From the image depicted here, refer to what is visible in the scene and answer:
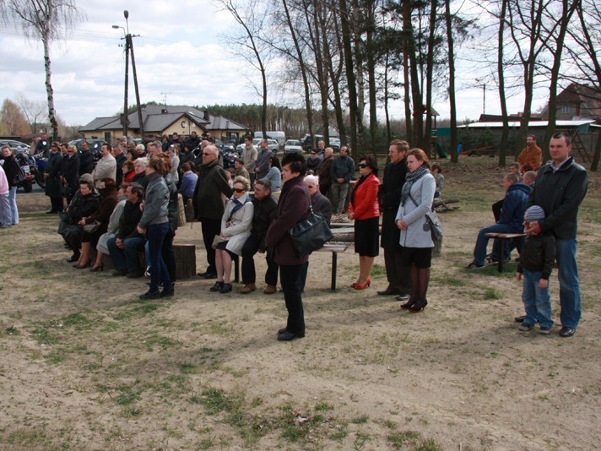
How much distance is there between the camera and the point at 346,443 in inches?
145

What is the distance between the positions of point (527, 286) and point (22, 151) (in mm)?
20748

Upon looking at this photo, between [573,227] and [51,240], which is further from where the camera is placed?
[51,240]

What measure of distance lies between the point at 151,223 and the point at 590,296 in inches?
210

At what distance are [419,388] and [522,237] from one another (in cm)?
458

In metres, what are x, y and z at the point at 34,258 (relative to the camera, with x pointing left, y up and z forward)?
(4.46, -0.54, 9.62)

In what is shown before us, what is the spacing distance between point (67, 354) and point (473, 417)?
3.60m

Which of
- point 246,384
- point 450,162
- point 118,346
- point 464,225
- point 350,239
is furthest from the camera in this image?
point 450,162

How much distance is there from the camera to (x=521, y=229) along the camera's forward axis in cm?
831

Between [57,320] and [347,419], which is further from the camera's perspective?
[57,320]

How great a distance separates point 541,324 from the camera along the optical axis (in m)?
5.69

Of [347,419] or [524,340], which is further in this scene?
[524,340]

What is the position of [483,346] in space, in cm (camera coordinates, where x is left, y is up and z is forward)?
(-169, -112, 538)

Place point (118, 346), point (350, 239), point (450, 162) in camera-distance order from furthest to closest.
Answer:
point (450, 162), point (350, 239), point (118, 346)

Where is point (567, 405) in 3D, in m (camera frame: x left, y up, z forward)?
(-1.93, -1.30, 4.22)

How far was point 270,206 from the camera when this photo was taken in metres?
7.35

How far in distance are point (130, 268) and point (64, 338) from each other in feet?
8.19

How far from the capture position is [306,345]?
5439mm

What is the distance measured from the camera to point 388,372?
4807 millimetres

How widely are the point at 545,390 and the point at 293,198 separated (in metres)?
2.62

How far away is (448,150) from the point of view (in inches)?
1598

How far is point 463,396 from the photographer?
4.37 metres

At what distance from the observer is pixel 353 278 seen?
809 centimetres
